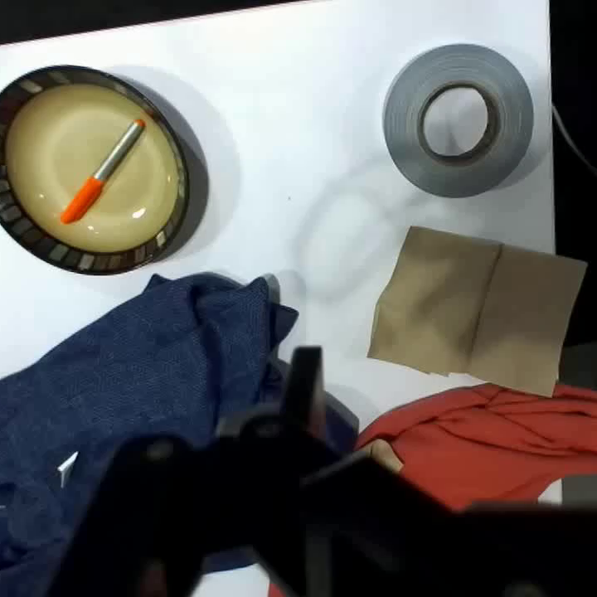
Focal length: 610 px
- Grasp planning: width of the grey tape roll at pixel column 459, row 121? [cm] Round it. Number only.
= 16
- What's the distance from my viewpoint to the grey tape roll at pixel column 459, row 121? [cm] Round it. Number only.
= 65
